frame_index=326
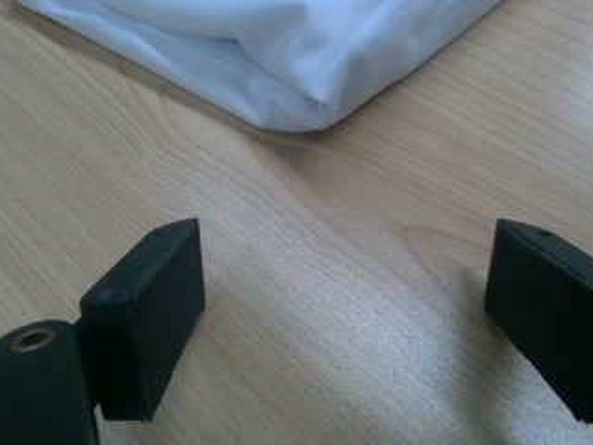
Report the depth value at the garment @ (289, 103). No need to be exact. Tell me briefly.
I'd estimate 5 inches.
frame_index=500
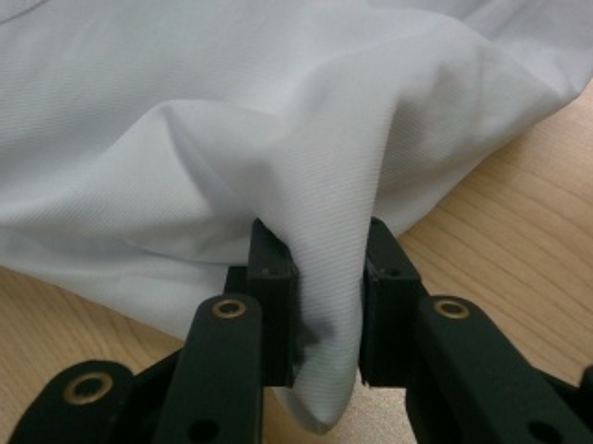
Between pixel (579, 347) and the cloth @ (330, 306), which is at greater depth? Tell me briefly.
Probably pixel (579, 347).
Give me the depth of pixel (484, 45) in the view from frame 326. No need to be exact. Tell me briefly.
Estimated at 6 inches.
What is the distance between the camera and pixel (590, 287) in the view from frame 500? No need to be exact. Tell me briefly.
About 5 inches from the camera.
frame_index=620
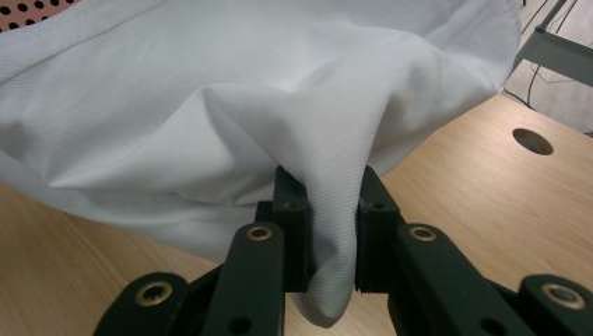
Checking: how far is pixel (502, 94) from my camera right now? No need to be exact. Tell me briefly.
Close to 68 inches.
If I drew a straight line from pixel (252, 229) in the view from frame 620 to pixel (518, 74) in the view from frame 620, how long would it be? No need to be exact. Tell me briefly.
Close to 95 inches.
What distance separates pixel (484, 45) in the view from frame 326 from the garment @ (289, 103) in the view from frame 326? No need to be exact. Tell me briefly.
My estimate is 4 inches.
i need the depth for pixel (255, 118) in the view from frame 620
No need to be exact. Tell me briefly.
About 4 inches from the camera.
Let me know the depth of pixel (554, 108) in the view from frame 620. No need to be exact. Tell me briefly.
It's about 69 inches away.
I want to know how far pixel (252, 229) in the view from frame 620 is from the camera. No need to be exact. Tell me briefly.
Maybe 3 inches.
